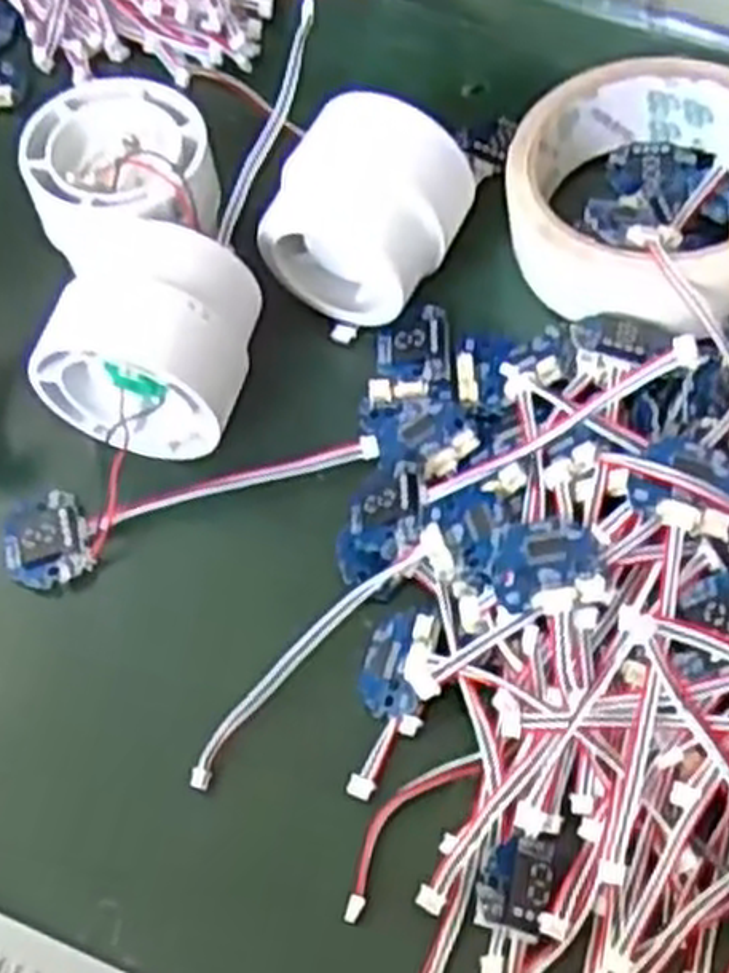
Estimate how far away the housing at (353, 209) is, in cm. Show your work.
Edges: (423, 111), (307, 305)
Actual size ~ 7.0 cm
Apparent size = sqrt((423 - 307)**2 + (305 - 111)**2) = 226 px
Focal length ~ 1180 px
Depth = focal length * actual size / apparent size = 1180 * 7.0 / 226 = 36.5 cm
